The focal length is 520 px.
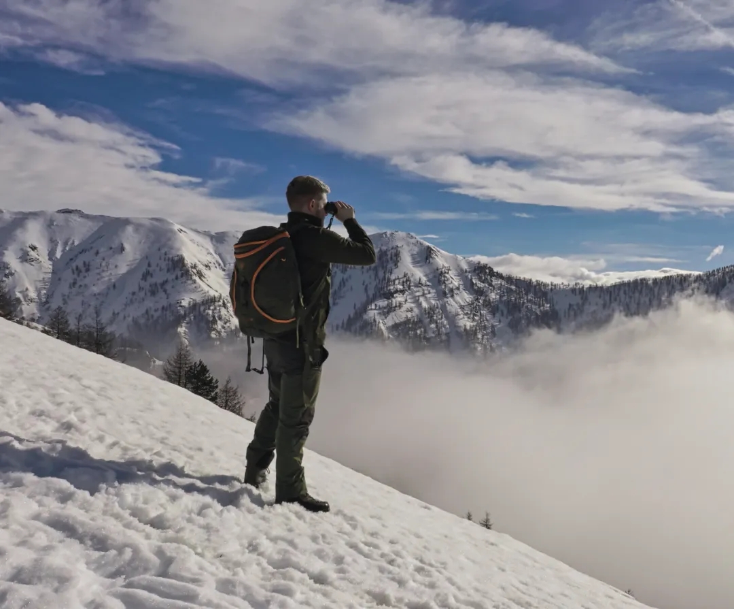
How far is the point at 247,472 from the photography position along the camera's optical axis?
25.2 ft

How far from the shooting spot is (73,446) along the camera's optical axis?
708 centimetres

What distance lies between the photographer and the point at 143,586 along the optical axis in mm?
4191

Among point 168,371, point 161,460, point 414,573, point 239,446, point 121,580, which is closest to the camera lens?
point 121,580

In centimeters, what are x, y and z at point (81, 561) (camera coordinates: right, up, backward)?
(-237, -212, -435)

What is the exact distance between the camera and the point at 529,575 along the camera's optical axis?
808cm

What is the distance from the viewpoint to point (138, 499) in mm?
5895

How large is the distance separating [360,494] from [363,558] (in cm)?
381

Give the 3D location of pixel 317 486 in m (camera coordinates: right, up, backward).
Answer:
(-0.89, -3.29, -9.52)

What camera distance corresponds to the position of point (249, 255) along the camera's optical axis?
20.7ft

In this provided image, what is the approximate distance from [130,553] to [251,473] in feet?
9.93

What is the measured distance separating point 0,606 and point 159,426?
651 cm

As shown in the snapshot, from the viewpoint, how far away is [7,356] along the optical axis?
1182cm

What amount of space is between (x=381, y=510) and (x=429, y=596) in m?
3.32

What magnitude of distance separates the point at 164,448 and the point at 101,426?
1115 mm

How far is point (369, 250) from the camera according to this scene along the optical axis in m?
6.63

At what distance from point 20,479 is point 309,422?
3.23m

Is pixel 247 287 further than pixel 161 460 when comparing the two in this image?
No

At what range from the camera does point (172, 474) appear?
23.3 ft

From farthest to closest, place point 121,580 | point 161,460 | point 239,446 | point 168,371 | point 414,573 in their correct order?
1. point 168,371
2. point 239,446
3. point 161,460
4. point 414,573
5. point 121,580

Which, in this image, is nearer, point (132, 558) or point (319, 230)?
point (132, 558)

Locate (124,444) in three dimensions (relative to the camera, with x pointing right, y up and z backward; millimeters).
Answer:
(-3656, -2112, -7918)

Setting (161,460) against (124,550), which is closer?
(124,550)
